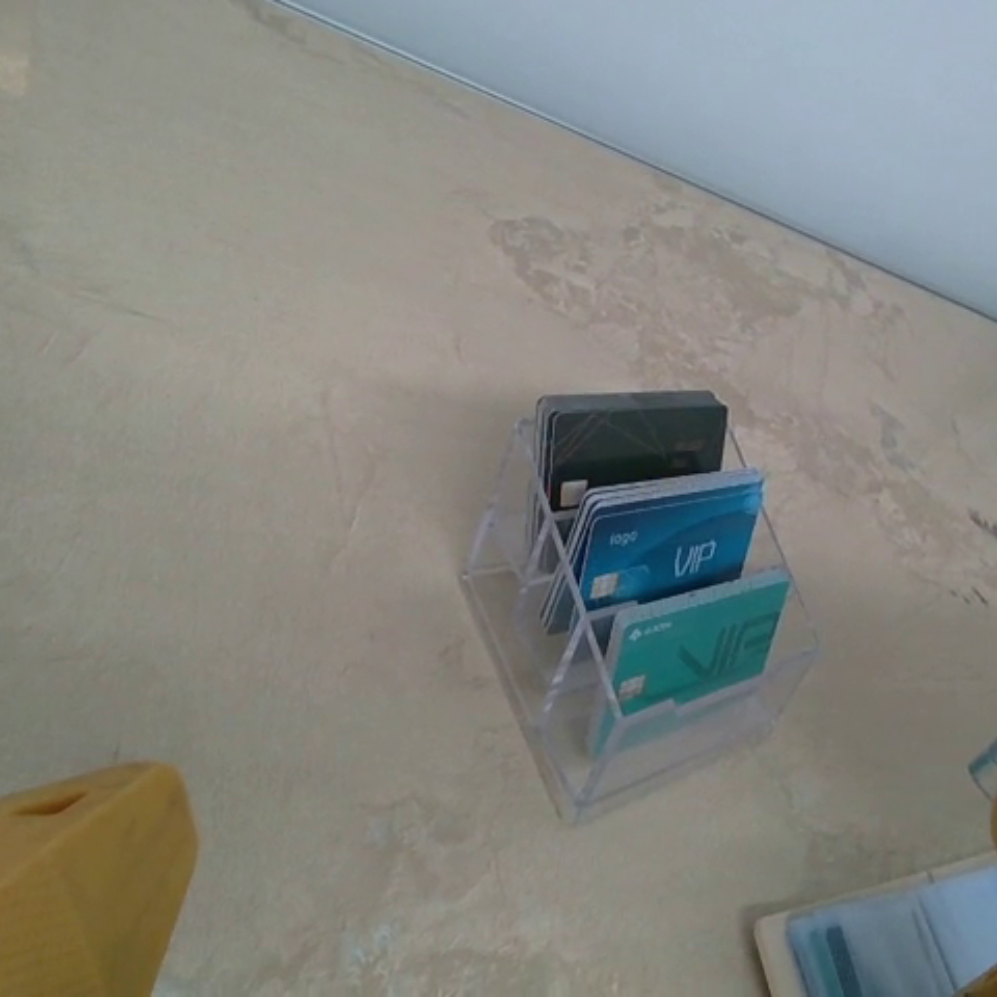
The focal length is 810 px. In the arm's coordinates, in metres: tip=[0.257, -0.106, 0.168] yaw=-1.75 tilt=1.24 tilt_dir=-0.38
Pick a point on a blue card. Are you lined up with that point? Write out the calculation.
Blue card: pixel (669, 545)
Going straight down, the gripper lands: below the picture
Offset right in the picture ≈ 0.091 m
Offset up in the picture ≈ 0.139 m
Picture right, in the arm's axes = (cos(yaw), sin(yaw)) = (cos(-1.75), sin(-1.75)) = (-0.178, -0.984)
Picture up, in the arm's axes = (-sin(yaw), cos(yaw)) = (0.984, -0.178)
Move = offset right × picture right + offset up × picture up = 0.091 × (-0.178, -0.984) + 0.139 × (0.984, -0.178) = (0.121, -0.114) m
Target = tip + move = (0.257, -0.106) + (0.121, -0.114) = (0.378, -0.220) m
Distance to move = √(0.121² + (-0.114)²) = 0.166 m
Lined up (within 0.02 m)? 0.166 ≥ 0.02, so no
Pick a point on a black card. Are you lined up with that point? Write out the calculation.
Black card: pixel (638, 441)
Going straight down, the gripper lands: below the picture
Offset right in the picture ≈ 0.071 m
Offset up in the picture ≈ 0.169 m
Picture right, in the arm's axes = (cos(yaw), sin(yaw)) = (cos(-1.75), sin(-1.75)) = (-0.178, -0.984)
Picture up, in the arm's axes = (-sin(yaw), cos(yaw)) = (0.984, -0.178)
Move = offset right × picture right + offset up × picture up = 0.071 × (-0.178, -0.984) + 0.169 × (0.984, -0.178) = (0.154, -0.100) m
Target = tip + move = (0.257, -0.106) + (0.154, -0.100) = (0.411, -0.206) m
Distance to move = √(0.154² + (-0.100)²) = 0.184 m
Lined up (within 0.02 m)? 0.184 ≥ 0.02, so no
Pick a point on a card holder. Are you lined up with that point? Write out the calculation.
Card holder: pixel (661, 744)
Going straight down, the gripper lands: below the picture
Offset right in the picture ≈ 0.109 m
Offset up in the picture ≈ 0.085 m
Picture right, in the arm's axes = (cos(yaw), sin(yaw)) = (cos(-1.75), sin(-1.75)) = (-0.178, -0.984)
Picture up, in the arm's axes = (-sin(yaw), cos(yaw)) = (0.984, -0.178)
Move = offset right × picture right + offset up × picture up = 0.109 × (-0.178, -0.984) + 0.085 × (0.984, -0.178) = (0.064, -0.122) m
Target = tip + move = (0.257, -0.106) + (0.064, -0.122) = (0.321, -0.228) m
Distance to move = √(0.064² + (-0.122)²) = 0.138 m
Lined up (within 0.02 m)? 0.138 ≥ 0.02, so no
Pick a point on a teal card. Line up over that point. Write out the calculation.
Teal card: pixel (701, 649)
Going straight down, the gripper lands: below the picture
Offset right in the picture ≈ 0.113 m
Offset up in the picture ≈ 0.112 m
Picture right, in the arm's axes = (cos(yaw), sin(yaw)) = (cos(-1.75), sin(-1.75)) = (-0.178, -0.984)
Picture up, in the arm's axes = (-sin(yaw), cos(yaw)) = (0.984, -0.178)
Move = offset right × picture right + offset up × picture up = 0.113 × (-0.178, -0.984) + 0.112 × (0.984, -0.178) = (0.090, -0.131) m
Target = tip + move = (0.257, -0.106) + (0.090, -0.131) = (0.347, -0.237) m
Distance to move = √(0.090² + (-0.131)²) = 0.159 m
Lined up before the move (within 0.02 m)? 0.159 ≥ 0.02, so no
